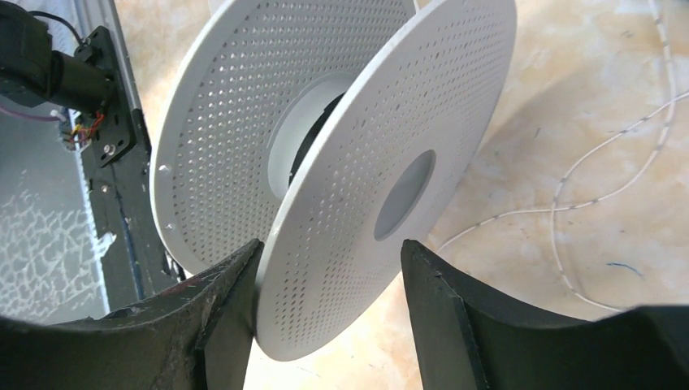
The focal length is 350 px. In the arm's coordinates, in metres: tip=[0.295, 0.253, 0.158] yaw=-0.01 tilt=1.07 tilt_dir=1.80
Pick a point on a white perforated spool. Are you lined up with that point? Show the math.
White perforated spool: pixel (417, 105)
Going straight down, the gripper lands at: (335, 245)
Error right in the picture ≈ 0.041 m
Error up in the picture ≈ 0.047 m
Picture right, in the arm's axes = (cos(yaw), sin(yaw)) = (cos(-0.01), sin(-0.01)) = (1.000, -0.010)
Picture up, in the arm's axes = (-sin(yaw), cos(yaw)) = (0.010, 1.000)
Move = error right × picture right + error up × picture up = 0.041 × (1.000, -0.010) + 0.047 × (0.010, 1.000) = (0.041, 0.047) m
Target = tip + move = (0.295, 0.253) + (0.041, 0.047) = (0.336, 0.300) m
Distance to move = √(0.041² + 0.047²) = 0.062 m
Lined up (within 0.02 m)? 0.062 ≥ 0.02, so no
